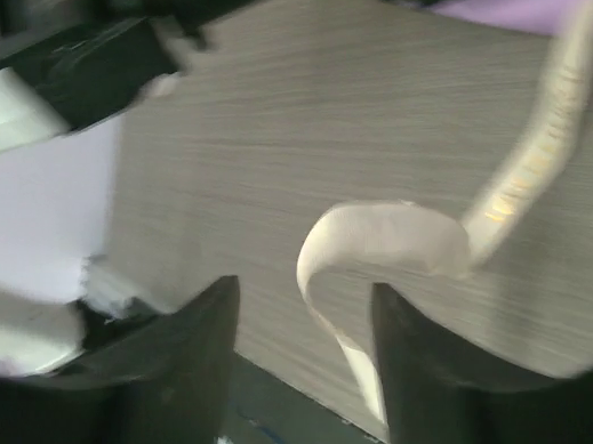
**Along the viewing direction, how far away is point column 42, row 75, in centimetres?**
21.9 centimetres

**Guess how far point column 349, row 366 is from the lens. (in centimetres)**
37.6 centimetres

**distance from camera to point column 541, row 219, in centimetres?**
27.0 centimetres

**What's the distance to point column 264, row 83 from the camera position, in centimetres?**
47.4 centimetres

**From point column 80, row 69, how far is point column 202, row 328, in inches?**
7.1 inches

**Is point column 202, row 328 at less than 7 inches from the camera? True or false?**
True

